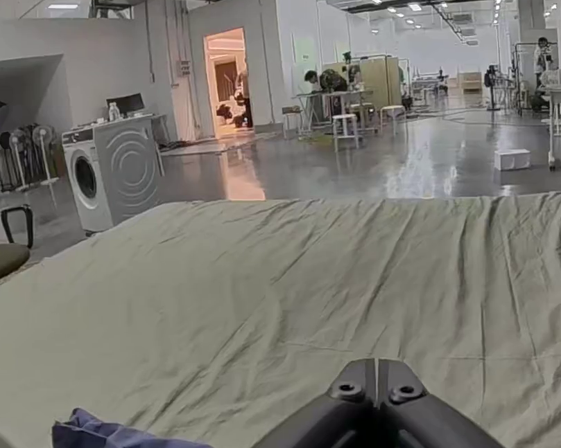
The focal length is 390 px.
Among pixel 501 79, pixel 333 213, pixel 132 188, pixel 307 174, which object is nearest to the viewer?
pixel 333 213

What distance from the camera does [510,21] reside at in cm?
594.6

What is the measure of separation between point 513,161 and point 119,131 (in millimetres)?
3266

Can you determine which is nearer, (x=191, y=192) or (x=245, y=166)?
(x=191, y=192)

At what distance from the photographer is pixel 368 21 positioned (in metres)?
7.236

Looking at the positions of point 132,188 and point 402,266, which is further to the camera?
point 132,188

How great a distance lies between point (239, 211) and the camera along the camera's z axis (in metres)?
1.395

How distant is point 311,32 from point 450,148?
15.966 ft

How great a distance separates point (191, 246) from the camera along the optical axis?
113.2 centimetres

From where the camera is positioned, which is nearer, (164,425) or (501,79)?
(164,425)

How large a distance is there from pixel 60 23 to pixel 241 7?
3682mm

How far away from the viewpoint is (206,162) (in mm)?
6039

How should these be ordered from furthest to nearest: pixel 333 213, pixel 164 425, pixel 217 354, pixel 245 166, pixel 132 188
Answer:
pixel 245 166 → pixel 132 188 → pixel 333 213 → pixel 217 354 → pixel 164 425

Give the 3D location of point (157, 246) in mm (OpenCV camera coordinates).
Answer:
(-376, 69, 1180)

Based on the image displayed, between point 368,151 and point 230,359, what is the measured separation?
4.548m

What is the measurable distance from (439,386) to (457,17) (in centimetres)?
795.7

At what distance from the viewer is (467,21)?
633.9 cm

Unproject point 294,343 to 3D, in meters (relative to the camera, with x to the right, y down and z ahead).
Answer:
(0.017, 0.191, 0.618)

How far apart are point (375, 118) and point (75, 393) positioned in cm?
670.2

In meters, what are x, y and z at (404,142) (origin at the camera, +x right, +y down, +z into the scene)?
(1.647, -1.095, 5.017)

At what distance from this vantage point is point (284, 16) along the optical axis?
7.107m

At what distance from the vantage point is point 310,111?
702.6cm

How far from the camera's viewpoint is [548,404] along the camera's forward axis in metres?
0.366
